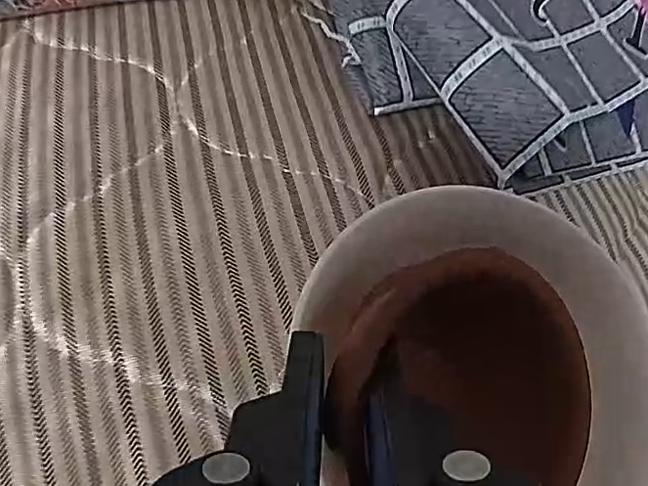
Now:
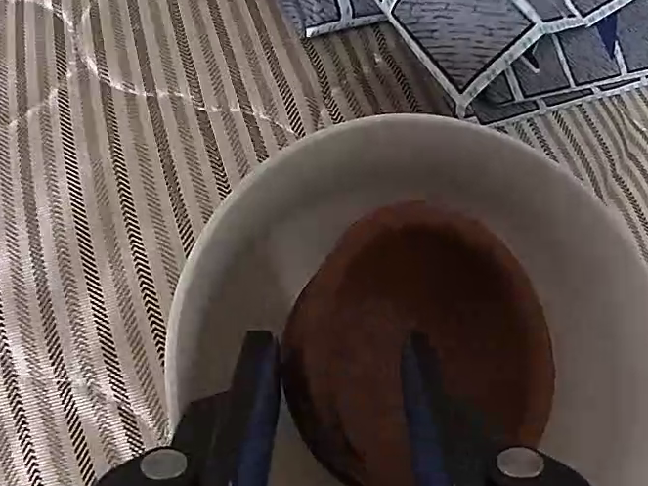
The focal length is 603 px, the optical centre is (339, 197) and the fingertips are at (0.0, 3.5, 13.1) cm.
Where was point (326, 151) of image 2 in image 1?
[399, 214]
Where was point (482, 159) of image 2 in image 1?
[519, 223]
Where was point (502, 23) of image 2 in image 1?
[538, 113]
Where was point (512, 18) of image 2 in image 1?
[546, 108]
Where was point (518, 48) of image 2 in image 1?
[550, 134]
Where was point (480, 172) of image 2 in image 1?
[518, 233]
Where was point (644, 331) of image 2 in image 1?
[639, 369]
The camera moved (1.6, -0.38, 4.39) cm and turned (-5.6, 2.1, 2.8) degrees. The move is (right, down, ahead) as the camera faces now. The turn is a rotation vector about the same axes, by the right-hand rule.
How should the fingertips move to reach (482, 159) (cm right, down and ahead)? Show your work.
Match in image 1: (519, 223)
Lens distortion: too large to triangulate
Depth ≈ 15.2 cm
Right of the camera = (x − centre x) × depth ÷ focal length = (482 − 339) × 15.2 ÷ 603 = 3.6 cm
Down from the camera = (y − centre y) × depth ÷ focal length = (159 − 197) × 15.2 ÷ 603 = -1.0 cm
Offset = (right, down, depth) − fingertips = (3.6, -1.0, 15.2) − (0.0, 3.5, 13.1) = (3.6, -4.5, 2.1) cm
Would the fingertips close on that exact spot? no
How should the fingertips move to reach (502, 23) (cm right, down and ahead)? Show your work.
Match in image 1: (538, 113)
Lens distortion: too large to triangulate
Depth ≈ 17.8 cm
Right of the camera ≈ 5.1 cm
Down from the camera ≈ -5.4 cm
Offset = (right, down, depth) − fingertips = (5.1, -5.4, 17.8) − (0.0, 3.5, 13.1) = (5.1, -8.9, 4.7) cm
Would the fingertips close on that exact spot? no
